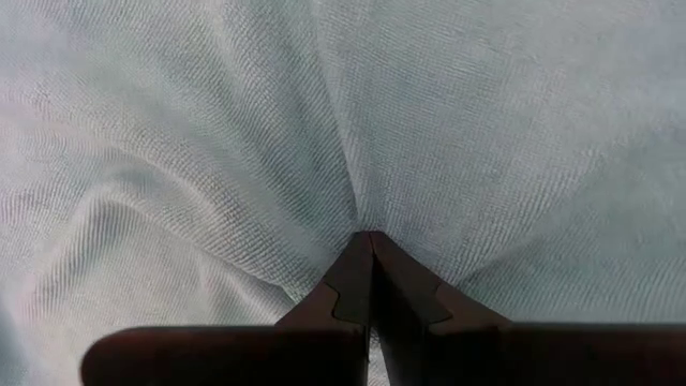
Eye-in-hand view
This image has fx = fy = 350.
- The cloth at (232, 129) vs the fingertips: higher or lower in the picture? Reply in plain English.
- The cloth at (232, 129) is higher in the picture.
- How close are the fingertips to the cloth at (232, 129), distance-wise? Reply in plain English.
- About 2.3 in from the cloth.
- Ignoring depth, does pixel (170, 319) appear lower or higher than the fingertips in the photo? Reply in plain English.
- In the photo, pixel (170, 319) appears lower than the fingertips.
